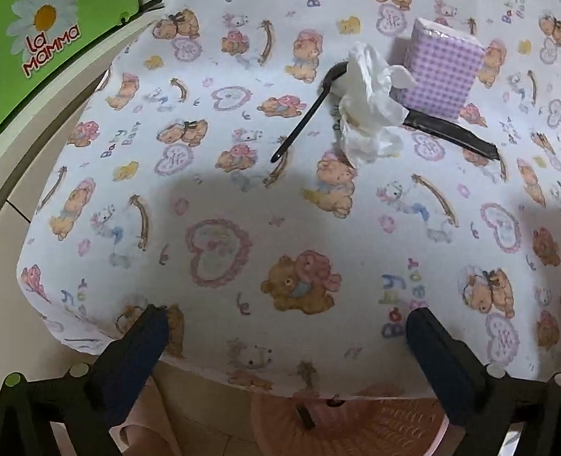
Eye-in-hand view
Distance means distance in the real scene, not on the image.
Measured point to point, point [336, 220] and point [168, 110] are 15.5 centimetres apart.
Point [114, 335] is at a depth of 11.0 centimetres.
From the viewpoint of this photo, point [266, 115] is 18.3 centimetres away.
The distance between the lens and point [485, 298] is 11.1 centimetres.
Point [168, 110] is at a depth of 19.3 centimetres.
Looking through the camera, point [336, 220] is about 13.7 centimetres away.
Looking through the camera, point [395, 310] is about 11.2 centimetres away.
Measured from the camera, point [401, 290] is 11.7 centimetres away.
